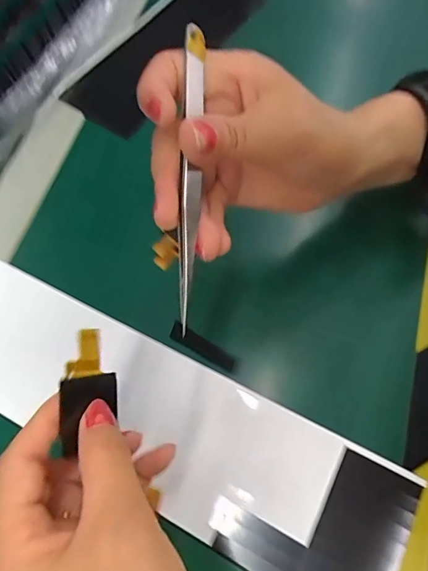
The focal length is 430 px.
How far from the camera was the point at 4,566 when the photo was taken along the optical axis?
0.14 metres

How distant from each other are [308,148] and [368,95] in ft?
3.02

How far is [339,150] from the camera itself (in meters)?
0.20

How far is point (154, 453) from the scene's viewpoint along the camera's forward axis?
0.634 feet

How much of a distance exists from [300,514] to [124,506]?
12.9 cm

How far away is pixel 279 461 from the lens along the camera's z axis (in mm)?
251

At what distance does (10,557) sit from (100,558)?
0.104 feet

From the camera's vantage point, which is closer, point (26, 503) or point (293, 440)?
point (26, 503)

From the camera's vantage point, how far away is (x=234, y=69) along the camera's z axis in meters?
0.19

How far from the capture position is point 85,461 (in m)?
0.16

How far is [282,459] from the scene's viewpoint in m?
0.25

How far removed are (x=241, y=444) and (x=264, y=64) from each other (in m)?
0.20

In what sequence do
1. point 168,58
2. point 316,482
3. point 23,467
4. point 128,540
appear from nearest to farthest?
point 128,540 < point 23,467 < point 168,58 < point 316,482

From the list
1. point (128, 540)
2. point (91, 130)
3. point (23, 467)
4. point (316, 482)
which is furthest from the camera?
point (91, 130)

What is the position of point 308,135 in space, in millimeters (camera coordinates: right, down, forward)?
(41, -65, 187)

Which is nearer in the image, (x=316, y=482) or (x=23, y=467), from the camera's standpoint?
(x=23, y=467)

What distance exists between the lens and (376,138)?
22.1 cm

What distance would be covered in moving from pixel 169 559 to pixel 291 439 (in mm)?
124

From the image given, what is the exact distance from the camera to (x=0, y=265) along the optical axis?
0.31 meters

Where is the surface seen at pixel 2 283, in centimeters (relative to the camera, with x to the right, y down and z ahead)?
(-15.1, -0.2, 30.9)

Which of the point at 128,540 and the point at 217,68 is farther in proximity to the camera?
the point at 217,68

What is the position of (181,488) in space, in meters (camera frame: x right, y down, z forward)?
(-0.019, 0.116, 0.248)

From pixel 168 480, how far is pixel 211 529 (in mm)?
35
